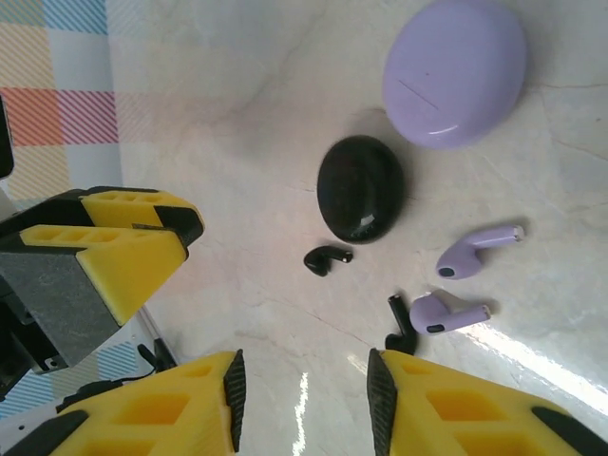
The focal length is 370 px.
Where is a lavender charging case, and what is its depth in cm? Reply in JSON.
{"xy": [454, 70], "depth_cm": 11.7}
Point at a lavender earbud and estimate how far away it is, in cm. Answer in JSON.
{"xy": [459, 263], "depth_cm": 13.5}
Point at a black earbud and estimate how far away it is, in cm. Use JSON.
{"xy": [317, 258], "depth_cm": 21.1}
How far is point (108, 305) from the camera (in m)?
0.151
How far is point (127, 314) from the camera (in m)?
0.157
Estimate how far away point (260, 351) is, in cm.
31.0
